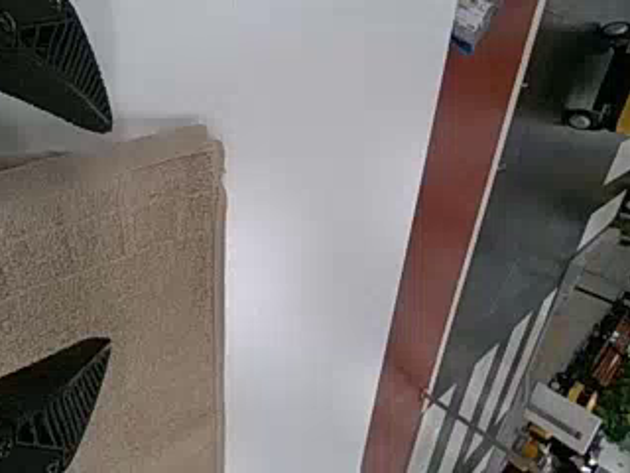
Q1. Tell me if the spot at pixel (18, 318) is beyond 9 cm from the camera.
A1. Yep.

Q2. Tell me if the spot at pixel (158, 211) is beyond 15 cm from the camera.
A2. Yep.

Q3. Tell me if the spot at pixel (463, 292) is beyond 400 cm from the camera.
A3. Nope.

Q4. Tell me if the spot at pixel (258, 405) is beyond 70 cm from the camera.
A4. Nope.

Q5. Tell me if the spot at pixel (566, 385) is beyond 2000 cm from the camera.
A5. Nope.

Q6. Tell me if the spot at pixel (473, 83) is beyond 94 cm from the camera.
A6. Yep.

